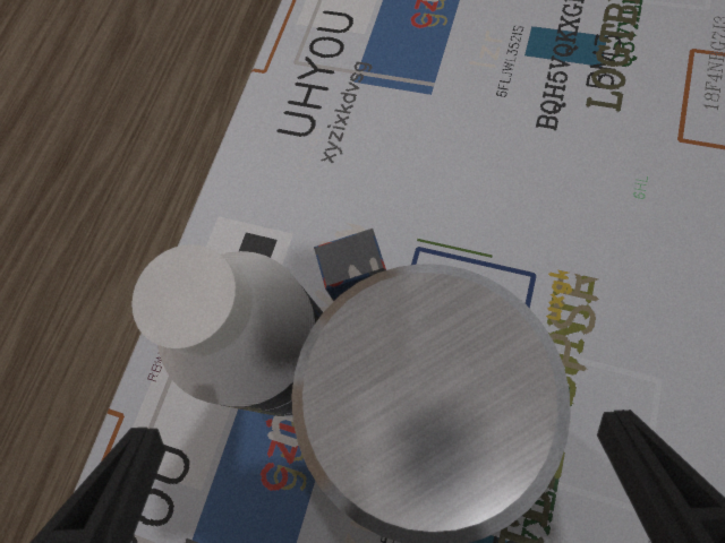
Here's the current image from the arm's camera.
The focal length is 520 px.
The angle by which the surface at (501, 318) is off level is 0°.
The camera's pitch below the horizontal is 70°.
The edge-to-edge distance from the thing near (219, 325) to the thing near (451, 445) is 7 mm.
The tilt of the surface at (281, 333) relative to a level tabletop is 60°.
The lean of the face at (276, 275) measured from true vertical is 30°.
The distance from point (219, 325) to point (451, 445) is 68 mm.
